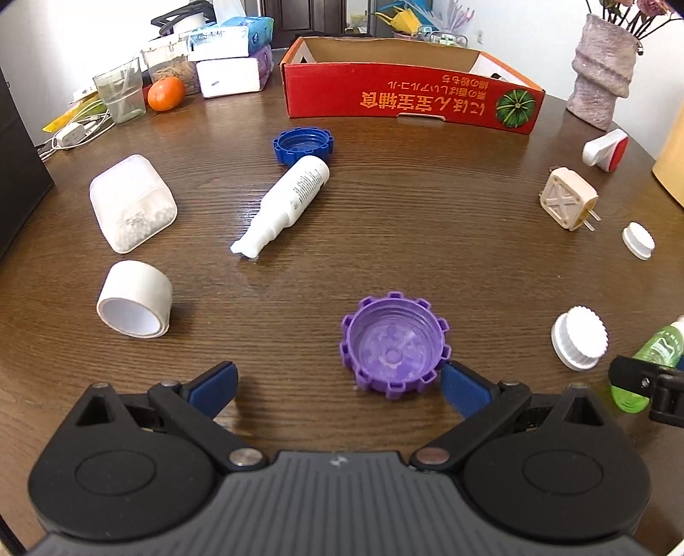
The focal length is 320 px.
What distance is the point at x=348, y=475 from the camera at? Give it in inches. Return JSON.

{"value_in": 2.1}

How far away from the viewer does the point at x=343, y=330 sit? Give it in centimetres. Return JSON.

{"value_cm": 16.2}

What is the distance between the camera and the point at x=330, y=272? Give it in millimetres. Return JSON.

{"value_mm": 204}

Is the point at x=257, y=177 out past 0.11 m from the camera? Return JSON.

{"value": true}

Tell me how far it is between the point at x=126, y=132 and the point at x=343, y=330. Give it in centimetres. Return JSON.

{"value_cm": 48.1}

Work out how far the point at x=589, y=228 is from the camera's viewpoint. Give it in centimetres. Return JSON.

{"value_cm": 23.8}

